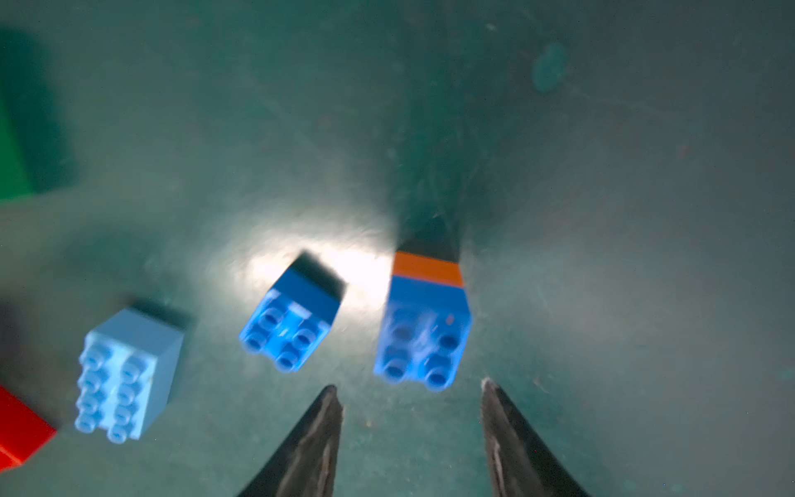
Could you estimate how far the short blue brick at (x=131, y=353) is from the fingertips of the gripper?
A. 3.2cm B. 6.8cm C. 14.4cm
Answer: C
